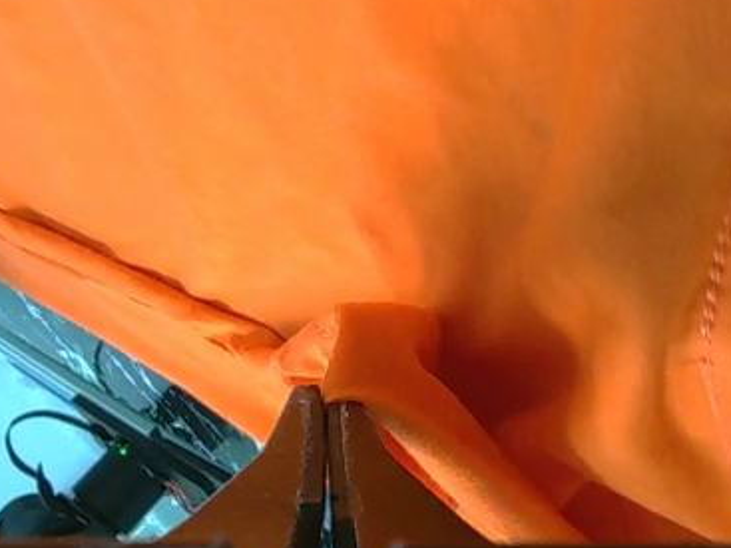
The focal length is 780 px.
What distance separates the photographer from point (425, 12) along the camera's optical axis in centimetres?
13.9

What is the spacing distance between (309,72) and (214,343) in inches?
6.87

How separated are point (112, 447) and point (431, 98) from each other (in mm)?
580

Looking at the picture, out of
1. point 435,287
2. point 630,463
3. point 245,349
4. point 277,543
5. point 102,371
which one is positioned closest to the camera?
point 277,543

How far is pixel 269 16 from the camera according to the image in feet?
0.543

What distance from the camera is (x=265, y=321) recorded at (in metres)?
0.285

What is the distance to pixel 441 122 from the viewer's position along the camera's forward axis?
156mm

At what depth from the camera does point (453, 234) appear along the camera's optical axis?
0.179m

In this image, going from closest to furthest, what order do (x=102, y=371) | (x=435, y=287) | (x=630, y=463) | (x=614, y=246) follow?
(x=614, y=246) < (x=630, y=463) < (x=435, y=287) < (x=102, y=371)

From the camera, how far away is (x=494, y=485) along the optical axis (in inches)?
6.12

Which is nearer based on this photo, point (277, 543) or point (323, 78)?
point (277, 543)

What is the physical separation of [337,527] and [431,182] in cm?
10.2

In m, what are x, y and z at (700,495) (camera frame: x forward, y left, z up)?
(0.170, -0.073, -0.048)

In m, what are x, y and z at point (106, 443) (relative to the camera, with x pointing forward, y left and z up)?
(0.675, 0.229, -0.149)

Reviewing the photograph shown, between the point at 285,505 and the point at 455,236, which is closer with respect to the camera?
the point at 285,505

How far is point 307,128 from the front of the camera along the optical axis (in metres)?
0.185

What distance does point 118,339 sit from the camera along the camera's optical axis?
42.4cm

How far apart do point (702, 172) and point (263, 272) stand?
16.0 cm

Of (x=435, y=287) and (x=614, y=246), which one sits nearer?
(x=614, y=246)

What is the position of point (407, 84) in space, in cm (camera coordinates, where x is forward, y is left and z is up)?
(15.4, -0.8, 3.7)

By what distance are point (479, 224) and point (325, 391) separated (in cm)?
5.4

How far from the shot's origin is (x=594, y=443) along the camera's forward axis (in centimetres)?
17.1
